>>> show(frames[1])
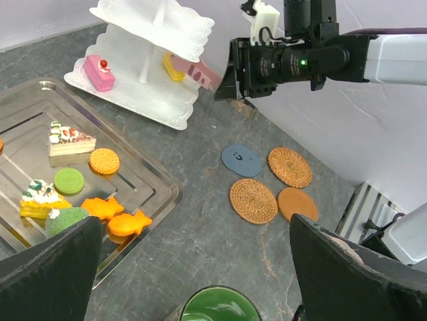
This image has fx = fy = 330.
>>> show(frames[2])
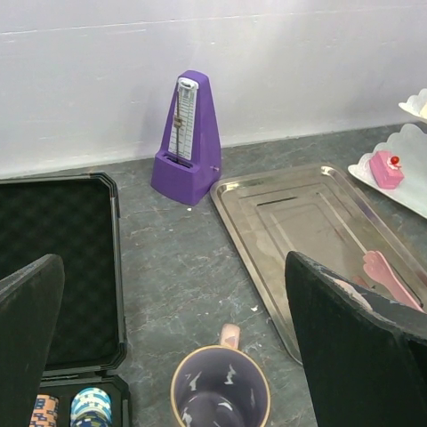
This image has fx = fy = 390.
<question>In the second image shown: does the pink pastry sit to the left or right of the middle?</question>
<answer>right</answer>
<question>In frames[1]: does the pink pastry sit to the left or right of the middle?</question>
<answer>left</answer>
